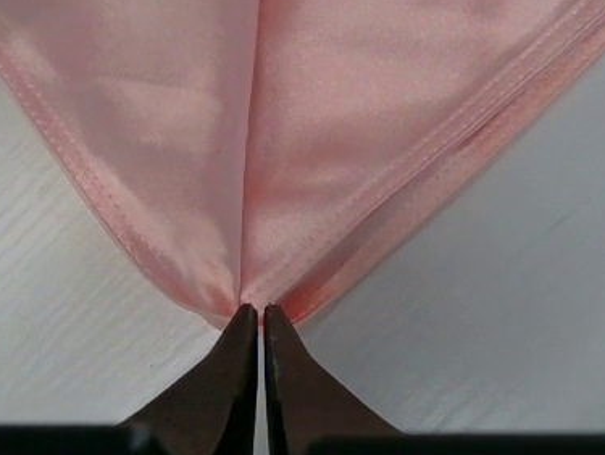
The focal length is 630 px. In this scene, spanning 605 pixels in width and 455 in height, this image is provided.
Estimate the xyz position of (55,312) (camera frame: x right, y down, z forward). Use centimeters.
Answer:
(-7.1, 2.4, 17.8)

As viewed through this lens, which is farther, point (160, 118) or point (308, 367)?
point (160, 118)

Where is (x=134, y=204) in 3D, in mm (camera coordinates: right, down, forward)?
(-47, -6, 174)

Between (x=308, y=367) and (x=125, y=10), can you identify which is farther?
(x=125, y=10)

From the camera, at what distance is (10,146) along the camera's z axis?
0.18 meters

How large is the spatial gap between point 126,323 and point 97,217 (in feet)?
0.10

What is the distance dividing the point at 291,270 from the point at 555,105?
0.09 meters

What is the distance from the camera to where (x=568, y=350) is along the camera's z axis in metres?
0.17

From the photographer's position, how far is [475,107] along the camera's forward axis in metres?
0.18

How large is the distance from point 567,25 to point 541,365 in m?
0.09

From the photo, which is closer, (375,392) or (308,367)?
(308,367)

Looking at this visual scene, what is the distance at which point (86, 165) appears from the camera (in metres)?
0.18

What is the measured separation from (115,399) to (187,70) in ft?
0.31

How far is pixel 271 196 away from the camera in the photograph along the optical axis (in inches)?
6.89

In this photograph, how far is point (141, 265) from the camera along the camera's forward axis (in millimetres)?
176

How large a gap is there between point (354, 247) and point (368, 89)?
4.4cm

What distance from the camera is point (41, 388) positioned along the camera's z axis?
175 mm

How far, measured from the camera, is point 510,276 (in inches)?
6.83

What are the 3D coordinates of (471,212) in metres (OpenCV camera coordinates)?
(0.046, -0.004, 0.176)

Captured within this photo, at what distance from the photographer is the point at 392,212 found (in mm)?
176

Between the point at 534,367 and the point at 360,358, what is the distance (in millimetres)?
46
